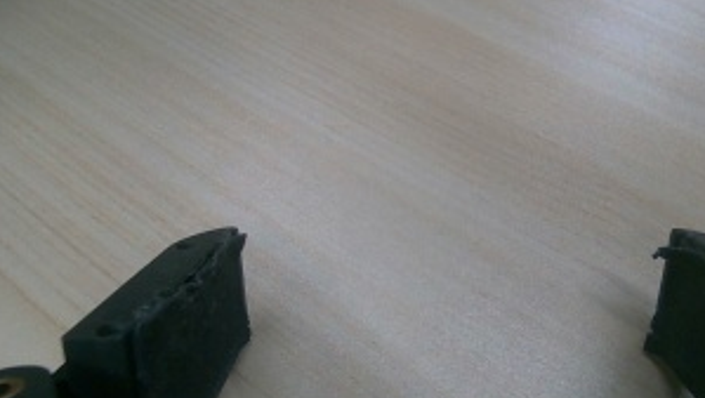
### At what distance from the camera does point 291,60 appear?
I'd say 14.3 cm.

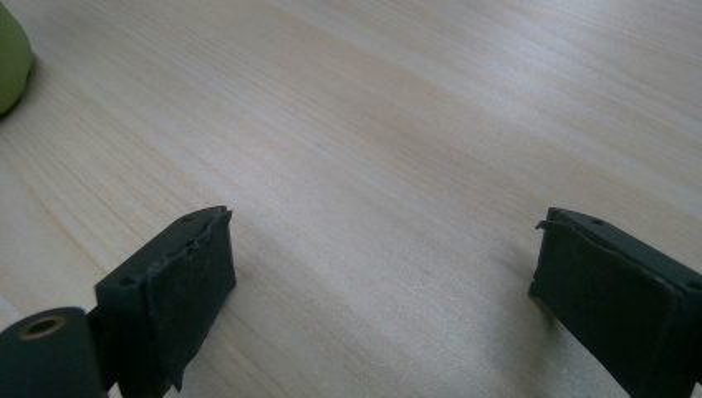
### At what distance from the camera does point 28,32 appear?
I'd say 15.2 cm.

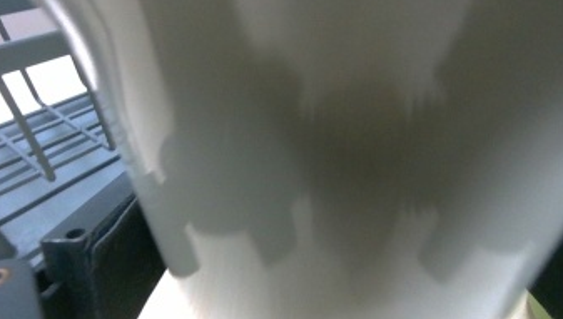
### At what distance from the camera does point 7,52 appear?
I'd say 11.8 cm.

